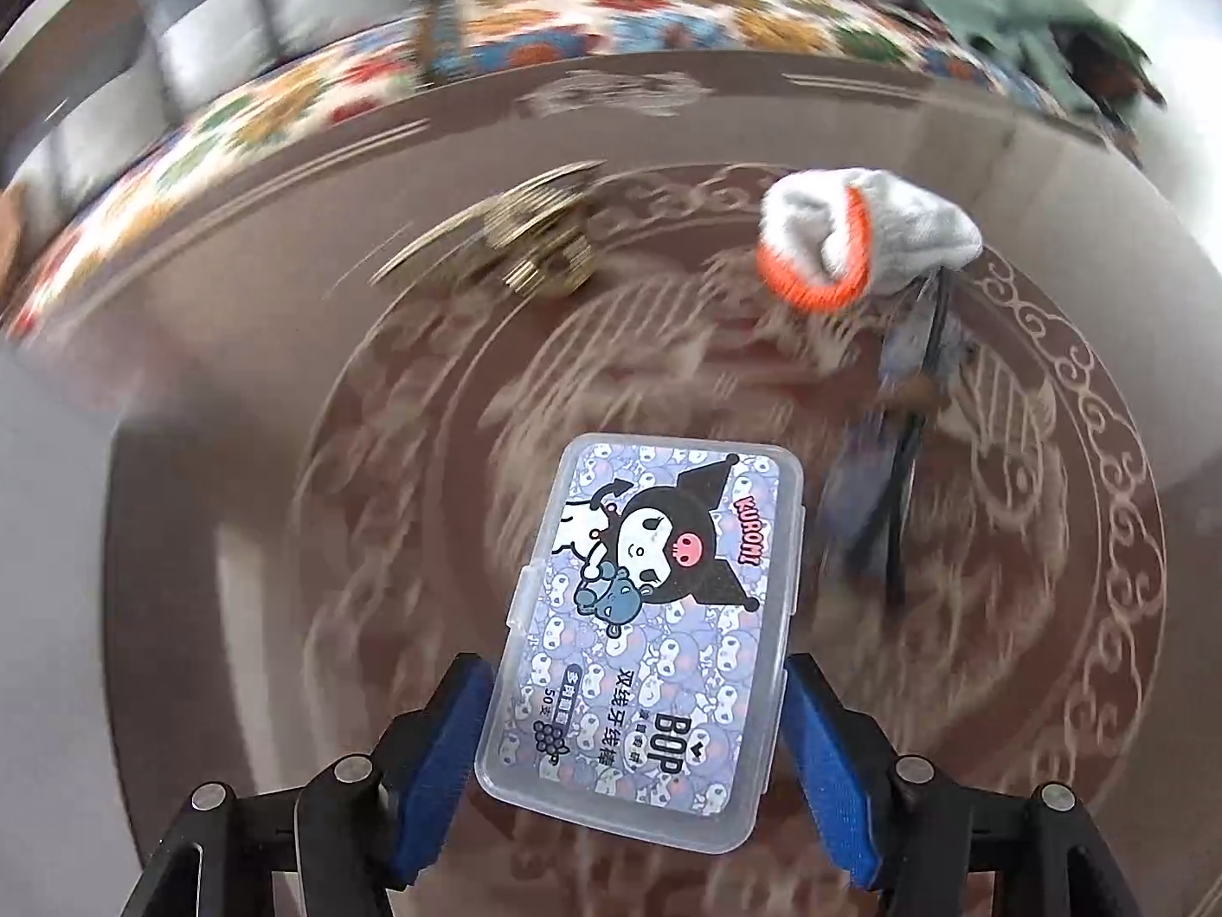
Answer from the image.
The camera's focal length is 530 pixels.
> How wide do my fingers need to spread to hold the plastic case located at (643, 636) in mm? No need to be exact. Use a full sentence.
The plastic case located at (643, 636) is roughly 60 mm across.
> At what distance from the camera does the bench located at (210, 463) appear in mm? No need to be exact. Use a full sentence.
The bench located at (210, 463) lies at roughly 173 mm from the camera.
> Next: the orange-cuffed glove located at (868, 234) or the plastic case located at (643, 636), which is closer to the camera? Use a full sentence.
Weighing the orange-cuffed glove located at (868, 234) against the plastic case located at (643, 636) for camera distance, the nearer is the plastic case.
> Roughly how far is the orange-cuffed glove located at (868, 234) from the plastic case located at (643, 636) in the actual scene in mm? No need to be exact. Use a full sentence.
As the crow flies, the orange-cuffed glove located at (868, 234) to the plastic case located at (643, 636) is 140 mm.
